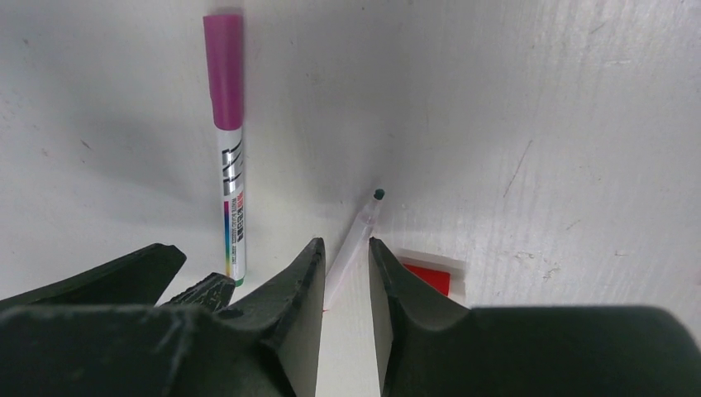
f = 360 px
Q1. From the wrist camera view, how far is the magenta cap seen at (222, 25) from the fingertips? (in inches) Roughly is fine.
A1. Looks like 4 inches.

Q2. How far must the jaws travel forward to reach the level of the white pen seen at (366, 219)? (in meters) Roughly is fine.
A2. Around 0.01 meters forward.

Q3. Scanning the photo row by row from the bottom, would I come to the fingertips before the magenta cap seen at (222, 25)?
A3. Yes.

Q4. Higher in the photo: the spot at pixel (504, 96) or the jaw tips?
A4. In the photo, the spot at pixel (504, 96) appears higher than the jaw tips.

